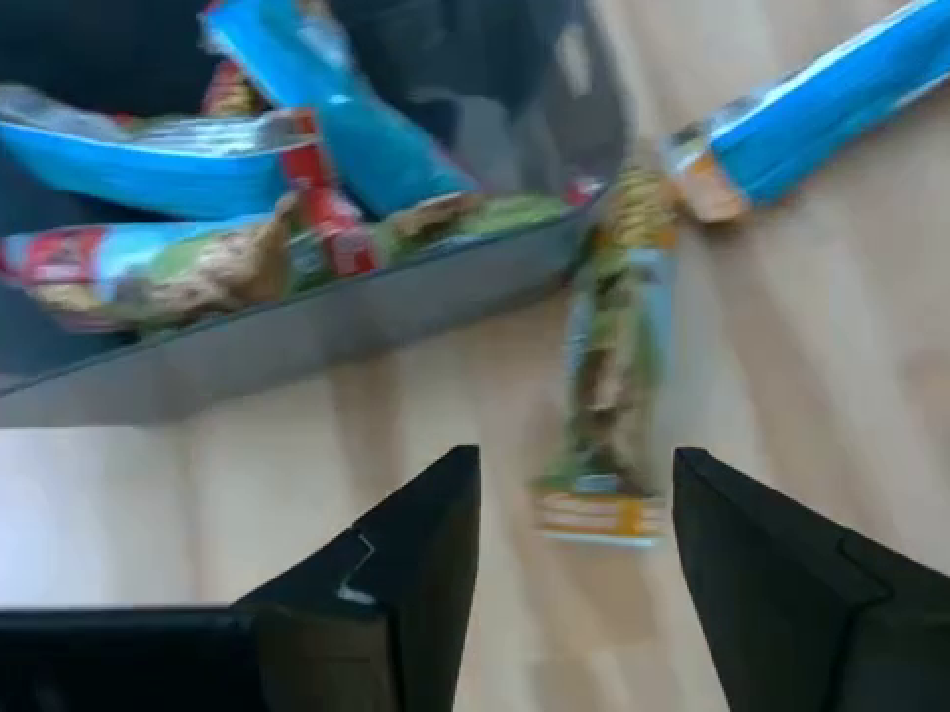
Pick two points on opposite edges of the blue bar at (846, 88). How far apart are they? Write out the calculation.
Actual size ≈ 2.7 cm
Opposite edges: (827, 55), (869, 129)
Apparent size = sqrt((869 - 827)^2 + (129 - 55)^2) = 85 px
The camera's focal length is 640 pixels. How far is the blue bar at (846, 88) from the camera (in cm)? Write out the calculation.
Distance = focal length * actual size / apparent size = 640 * 2.7 / 85 = 20.3 cm
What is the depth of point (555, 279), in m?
0.20
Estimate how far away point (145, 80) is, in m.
0.23
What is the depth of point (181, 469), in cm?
21.2
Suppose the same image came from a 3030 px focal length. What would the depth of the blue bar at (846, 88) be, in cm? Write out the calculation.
Distance = focal length * actual size / apparent size = 3030 * 2.7 / 85 = 96.2 cm
